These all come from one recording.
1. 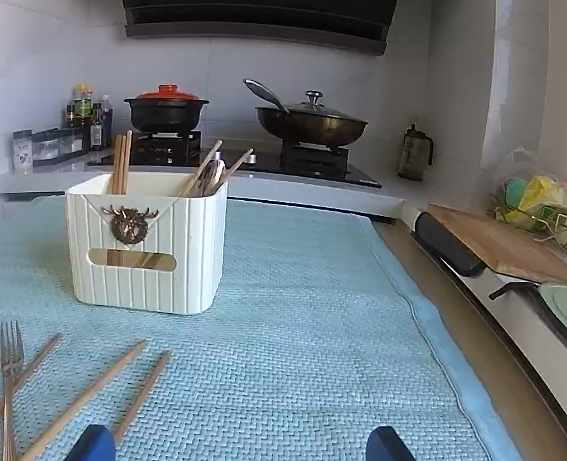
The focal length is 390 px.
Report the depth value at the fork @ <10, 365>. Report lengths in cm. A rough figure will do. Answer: About 26 cm
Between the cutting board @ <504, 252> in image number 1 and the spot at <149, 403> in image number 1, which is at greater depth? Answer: The cutting board @ <504, 252> in image number 1
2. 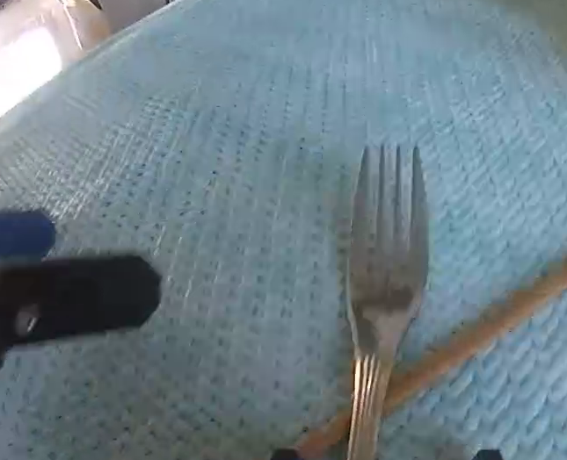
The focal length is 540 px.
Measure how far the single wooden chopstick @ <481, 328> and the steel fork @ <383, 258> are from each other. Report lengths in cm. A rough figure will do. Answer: About 4 cm
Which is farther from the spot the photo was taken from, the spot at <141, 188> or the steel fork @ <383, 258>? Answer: The spot at <141, 188>
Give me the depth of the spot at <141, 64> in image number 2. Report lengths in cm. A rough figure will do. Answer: About 32 cm
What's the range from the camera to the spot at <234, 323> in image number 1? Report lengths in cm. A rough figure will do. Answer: About 38 cm
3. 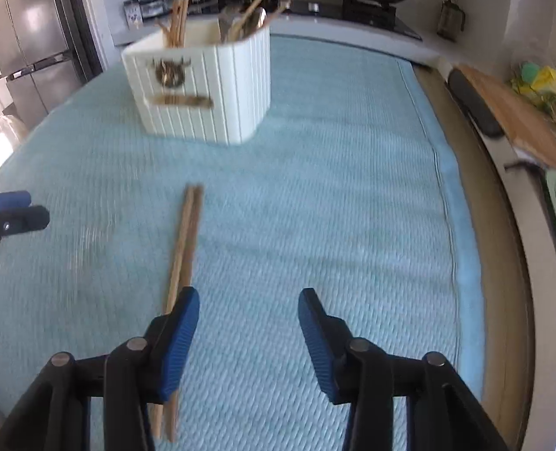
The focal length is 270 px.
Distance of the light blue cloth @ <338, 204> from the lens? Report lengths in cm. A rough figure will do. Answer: About 26 cm
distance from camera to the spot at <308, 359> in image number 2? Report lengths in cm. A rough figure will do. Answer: About 15 cm
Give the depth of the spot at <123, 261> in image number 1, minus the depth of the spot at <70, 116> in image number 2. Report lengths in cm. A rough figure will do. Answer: 7 cm
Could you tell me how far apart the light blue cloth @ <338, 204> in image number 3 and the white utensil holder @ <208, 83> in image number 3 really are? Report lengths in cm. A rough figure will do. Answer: About 18 cm
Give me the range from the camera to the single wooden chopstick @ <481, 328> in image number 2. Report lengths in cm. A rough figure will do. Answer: About 14 cm
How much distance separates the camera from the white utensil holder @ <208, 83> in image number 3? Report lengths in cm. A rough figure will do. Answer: About 23 cm
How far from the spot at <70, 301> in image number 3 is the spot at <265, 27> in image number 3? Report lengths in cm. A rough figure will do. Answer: About 36 cm
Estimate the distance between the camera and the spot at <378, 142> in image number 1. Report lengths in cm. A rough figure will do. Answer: About 139 cm
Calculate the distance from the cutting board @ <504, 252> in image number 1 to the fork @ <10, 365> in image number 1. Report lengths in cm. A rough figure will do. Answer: About 62 cm
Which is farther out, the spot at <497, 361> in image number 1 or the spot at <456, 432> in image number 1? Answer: The spot at <497, 361> in image number 1
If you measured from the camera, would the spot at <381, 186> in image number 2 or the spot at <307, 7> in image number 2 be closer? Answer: The spot at <381, 186> in image number 2
